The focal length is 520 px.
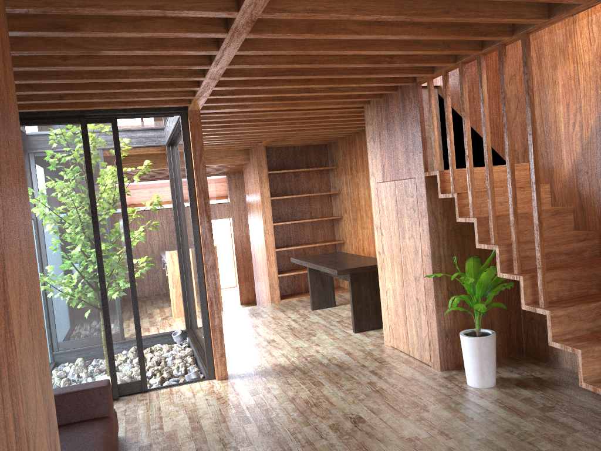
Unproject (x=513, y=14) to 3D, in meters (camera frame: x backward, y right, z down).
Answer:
(-2.68, 1.06, -1.10)

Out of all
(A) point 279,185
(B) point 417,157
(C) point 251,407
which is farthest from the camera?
(A) point 279,185

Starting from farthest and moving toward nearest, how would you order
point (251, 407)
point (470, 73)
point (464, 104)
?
point (470, 73) > point (251, 407) > point (464, 104)

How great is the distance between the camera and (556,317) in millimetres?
2981

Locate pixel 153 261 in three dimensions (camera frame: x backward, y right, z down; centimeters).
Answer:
(-947, -283, 60)

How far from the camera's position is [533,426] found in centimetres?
310

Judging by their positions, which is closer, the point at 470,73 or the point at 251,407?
the point at 251,407

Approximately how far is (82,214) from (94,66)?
5.33 ft

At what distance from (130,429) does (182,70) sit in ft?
8.03

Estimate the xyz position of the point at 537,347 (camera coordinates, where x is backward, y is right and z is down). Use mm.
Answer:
(-4276, 1876, 976)

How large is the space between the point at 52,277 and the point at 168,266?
3103mm

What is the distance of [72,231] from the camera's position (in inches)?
161

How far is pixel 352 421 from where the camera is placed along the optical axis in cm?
340

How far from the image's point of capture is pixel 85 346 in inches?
163

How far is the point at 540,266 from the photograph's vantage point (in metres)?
3.05

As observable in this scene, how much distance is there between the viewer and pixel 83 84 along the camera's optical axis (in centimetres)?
332

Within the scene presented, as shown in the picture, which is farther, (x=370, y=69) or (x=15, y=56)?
(x=370, y=69)

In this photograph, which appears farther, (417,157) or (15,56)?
(417,157)

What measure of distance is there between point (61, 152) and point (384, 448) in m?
3.19

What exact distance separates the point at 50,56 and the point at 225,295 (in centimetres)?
879

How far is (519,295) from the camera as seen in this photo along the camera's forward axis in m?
4.39

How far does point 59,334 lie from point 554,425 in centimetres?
357

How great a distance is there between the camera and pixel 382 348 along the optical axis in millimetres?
4922
